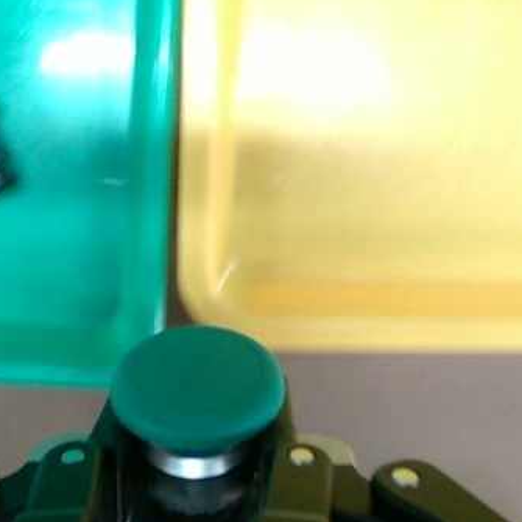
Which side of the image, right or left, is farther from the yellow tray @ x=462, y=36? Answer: left
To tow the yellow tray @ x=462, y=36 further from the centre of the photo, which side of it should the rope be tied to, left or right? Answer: right
